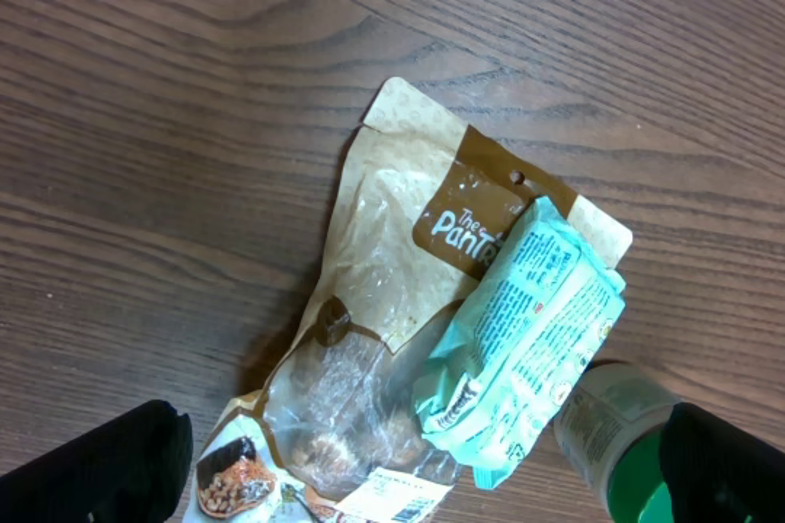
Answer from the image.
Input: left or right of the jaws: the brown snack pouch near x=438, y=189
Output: right
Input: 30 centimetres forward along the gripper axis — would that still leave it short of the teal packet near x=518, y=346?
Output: No.
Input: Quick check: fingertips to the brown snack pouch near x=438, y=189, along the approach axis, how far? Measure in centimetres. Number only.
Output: 13.5
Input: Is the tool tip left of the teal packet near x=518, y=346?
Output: Yes.
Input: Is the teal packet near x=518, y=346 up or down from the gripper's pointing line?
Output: down
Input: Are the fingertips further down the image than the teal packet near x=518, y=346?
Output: Yes.
